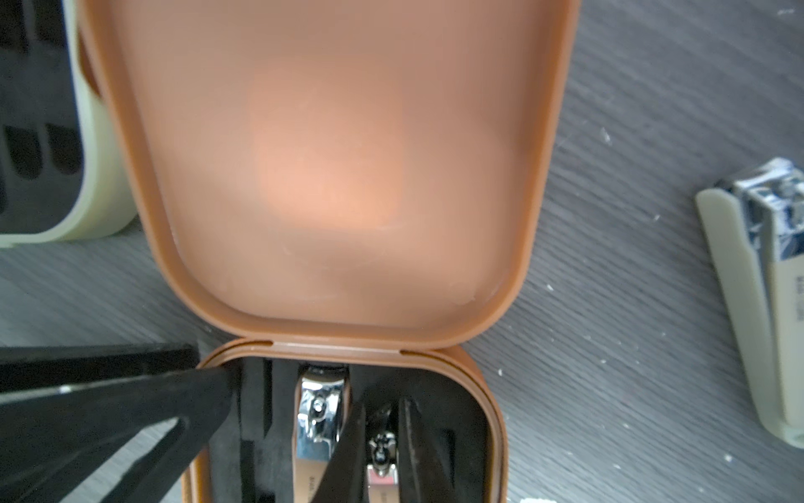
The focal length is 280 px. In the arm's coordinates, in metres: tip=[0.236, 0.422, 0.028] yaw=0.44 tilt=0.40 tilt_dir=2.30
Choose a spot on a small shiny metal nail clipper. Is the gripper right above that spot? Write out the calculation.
Small shiny metal nail clipper: at (380, 452)
Where the gripper would land: (394, 413)
Gap right in the image ~ -0.003 m
Gap up in the image ~ -0.006 m
Image right, in the arm's axes = (cos(yaw), sin(yaw)) = (cos(0.44), sin(0.44)) = (0.905, 0.426)
Image up, in the arm's axes = (-sin(yaw), cos(yaw)) = (-0.426, 0.905)
Move = gap right * image right + gap up * image up = -0.003 * (0.905, 0.426) + (-0.006) * (-0.426, 0.905) = (0.000, -0.007) m
Goal = tip + move = (0.236, 0.422) + (0.000, -0.007) = (0.236, 0.415) m
Distance to move = sqrt(0.000**2 + (-0.007)**2) = 0.007 m
Lined up (within 0.02 m)? 0.007 < 0.02, so yes
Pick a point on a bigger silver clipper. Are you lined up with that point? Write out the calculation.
Bigger silver clipper: at (322, 413)
Where the gripper would land: (394, 413)
Gap right in the image ~ -0.022 m
Gap up in the image ~ 0.004 m
Image right, in the arm's axes = (cos(yaw), sin(yaw)) = (cos(0.44), sin(0.44)) = (0.905, 0.426)
Image up, in the arm's axes = (-sin(yaw), cos(yaw)) = (-0.426, 0.905)
Move = gap right * image right + gap up * image up = -0.022 * (0.905, 0.426) + 0.004 * (-0.426, 0.905) = (-0.022, -0.006) m
Goal = tip + move = (0.236, 0.422) + (-0.022, -0.006) = (0.214, 0.416) m
Distance to move = sqrt((-0.022)**2 + (-0.006)**2) = 0.023 m
Lined up (within 0.02 m)? 0.023 >= 0.02, so no
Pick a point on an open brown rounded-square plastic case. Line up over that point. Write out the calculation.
Open brown rounded-square plastic case: at (331, 173)
Where the gripper would land: (394, 413)
Gap right in the image ~ -0.015 m
Gap up in the image ~ 0.071 m
Image right, in the arm's axes = (cos(yaw), sin(yaw)) = (cos(0.44), sin(0.44)) = (0.905, 0.426)
Image up, in the arm's axes = (-sin(yaw), cos(yaw)) = (-0.426, 0.905)
Move = gap right * image right + gap up * image up = -0.015 * (0.905, 0.426) + 0.071 * (-0.426, 0.905) = (-0.044, 0.058) m
Goal = tip + move = (0.236, 0.422) + (-0.044, 0.058) = (0.192, 0.480) m
Distance to move = sqrt((-0.044)**2 + 0.058**2) = 0.073 m
Lined up before the move (within 0.02 m)? 0.073 >= 0.02, so no
